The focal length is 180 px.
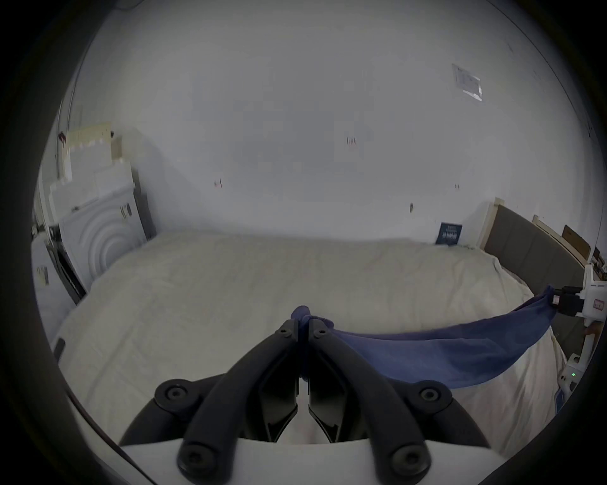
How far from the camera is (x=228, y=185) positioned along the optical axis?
0.819 m

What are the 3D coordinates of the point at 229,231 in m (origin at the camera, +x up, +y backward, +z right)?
(0.064, -0.935, -0.409)

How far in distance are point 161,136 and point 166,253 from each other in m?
0.690

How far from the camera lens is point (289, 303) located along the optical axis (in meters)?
0.477

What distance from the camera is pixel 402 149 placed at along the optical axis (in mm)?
661

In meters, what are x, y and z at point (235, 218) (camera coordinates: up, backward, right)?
(0.131, -0.898, -0.363)

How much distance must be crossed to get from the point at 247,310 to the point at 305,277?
0.726 feet

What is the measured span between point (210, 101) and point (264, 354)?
101.9cm

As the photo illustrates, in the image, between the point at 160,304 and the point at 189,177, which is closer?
the point at 160,304

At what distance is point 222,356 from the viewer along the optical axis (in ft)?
1.036

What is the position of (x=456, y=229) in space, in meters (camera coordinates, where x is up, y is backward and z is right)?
(0.082, -0.794, 0.884)

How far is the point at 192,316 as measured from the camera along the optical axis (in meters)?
0.404

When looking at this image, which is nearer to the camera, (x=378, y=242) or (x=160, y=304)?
(x=160, y=304)

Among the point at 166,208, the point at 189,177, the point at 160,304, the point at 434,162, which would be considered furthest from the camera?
the point at 166,208

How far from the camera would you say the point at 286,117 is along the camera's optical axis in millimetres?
651

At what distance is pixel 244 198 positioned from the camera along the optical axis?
843mm

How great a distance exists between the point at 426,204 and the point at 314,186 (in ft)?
1.895

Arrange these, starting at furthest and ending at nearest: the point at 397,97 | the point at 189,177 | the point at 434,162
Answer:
the point at 189,177 > the point at 434,162 > the point at 397,97

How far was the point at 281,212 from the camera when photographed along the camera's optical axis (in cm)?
86.0

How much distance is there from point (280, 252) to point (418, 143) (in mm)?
805

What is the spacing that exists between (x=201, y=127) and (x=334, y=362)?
1026 mm

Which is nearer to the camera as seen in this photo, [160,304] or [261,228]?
[160,304]

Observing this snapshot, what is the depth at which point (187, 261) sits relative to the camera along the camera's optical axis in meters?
0.637
